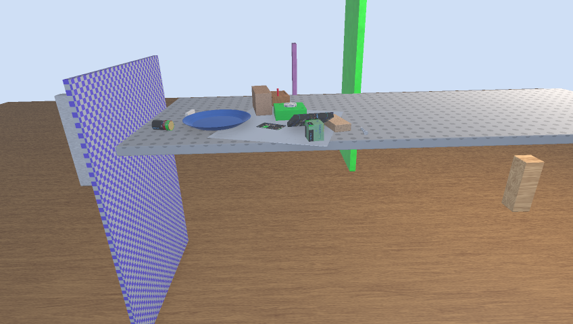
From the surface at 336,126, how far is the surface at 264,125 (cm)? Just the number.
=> 24.1
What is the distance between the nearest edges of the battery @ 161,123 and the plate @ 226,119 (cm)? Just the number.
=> 2.8
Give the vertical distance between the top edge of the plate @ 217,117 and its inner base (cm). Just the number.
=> 1.7
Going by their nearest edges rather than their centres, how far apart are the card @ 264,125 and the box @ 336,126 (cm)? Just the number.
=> 12.2
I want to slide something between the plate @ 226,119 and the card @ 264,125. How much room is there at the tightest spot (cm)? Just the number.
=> 3.6
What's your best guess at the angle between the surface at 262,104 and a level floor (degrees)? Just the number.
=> 90
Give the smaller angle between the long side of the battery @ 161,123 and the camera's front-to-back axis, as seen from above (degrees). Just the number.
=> 76
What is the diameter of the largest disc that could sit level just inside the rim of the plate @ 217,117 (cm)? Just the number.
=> 22.4
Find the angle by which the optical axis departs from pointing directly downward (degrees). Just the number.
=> 67
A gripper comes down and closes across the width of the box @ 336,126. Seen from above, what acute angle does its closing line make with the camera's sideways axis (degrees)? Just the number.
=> 16
